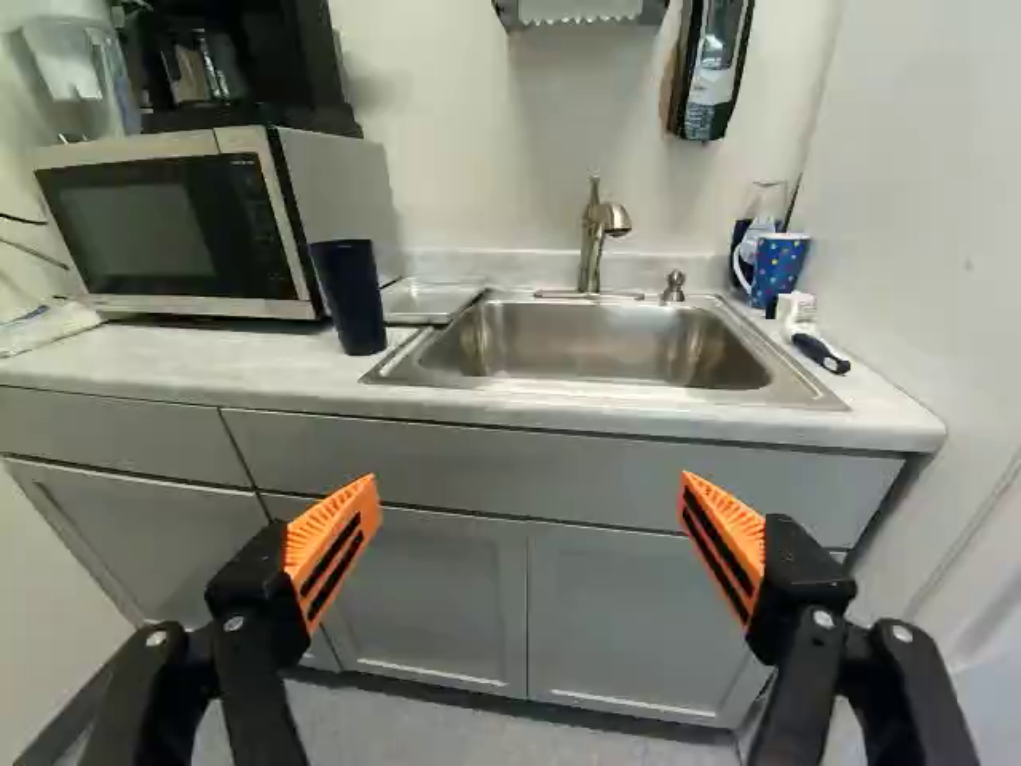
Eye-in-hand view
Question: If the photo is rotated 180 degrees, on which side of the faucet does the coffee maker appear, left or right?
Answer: right

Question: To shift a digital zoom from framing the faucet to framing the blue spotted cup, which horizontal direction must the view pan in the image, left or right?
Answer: right

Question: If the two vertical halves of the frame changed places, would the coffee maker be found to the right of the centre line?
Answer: yes

